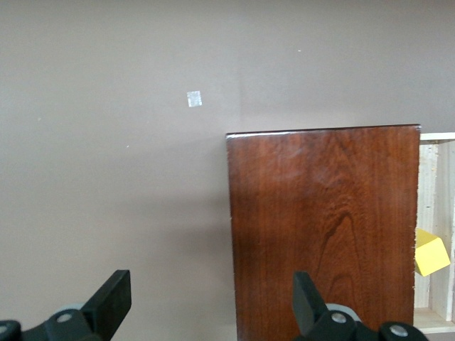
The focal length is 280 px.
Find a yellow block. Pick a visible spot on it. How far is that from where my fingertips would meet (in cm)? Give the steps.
Where the fingertips would meet: at (212, 277), depth ≈ 16.4 cm
Yellow block: at (431, 257), depth ≈ 42.7 cm
Ahead = object depth - fingertip depth = 42.7 - 16.4 = 26.3 cm
Right of the fingertips ≈ 32.7 cm
Down from the fingertips ≈ 6.9 cm
Distance = sqrt(ahead^2 + right^2 + down^2) = sqrt(26.3^2 + 32.7^2 + 6.9^2) = 42.5 cm
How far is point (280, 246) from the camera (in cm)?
37.5
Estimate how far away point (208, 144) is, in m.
0.56
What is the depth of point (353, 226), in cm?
37.3
